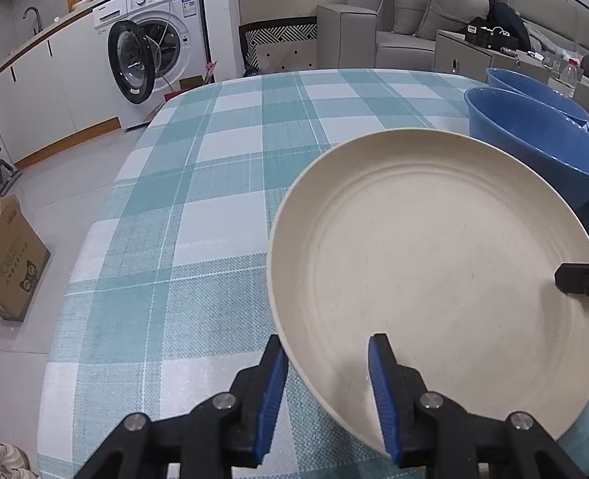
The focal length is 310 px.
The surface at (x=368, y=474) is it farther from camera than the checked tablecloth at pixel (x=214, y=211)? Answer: No.
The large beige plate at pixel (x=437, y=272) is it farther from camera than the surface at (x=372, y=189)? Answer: No.
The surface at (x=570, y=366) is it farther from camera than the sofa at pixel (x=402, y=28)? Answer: No.
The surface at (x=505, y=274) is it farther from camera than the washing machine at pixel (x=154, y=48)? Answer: No.
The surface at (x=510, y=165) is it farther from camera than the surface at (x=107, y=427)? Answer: Yes.
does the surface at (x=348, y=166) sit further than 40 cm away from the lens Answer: No.
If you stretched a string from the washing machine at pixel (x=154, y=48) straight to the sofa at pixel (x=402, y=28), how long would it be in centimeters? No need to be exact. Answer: The vector from the washing machine at pixel (x=154, y=48) to the sofa at pixel (x=402, y=28) has a length of 144 cm.
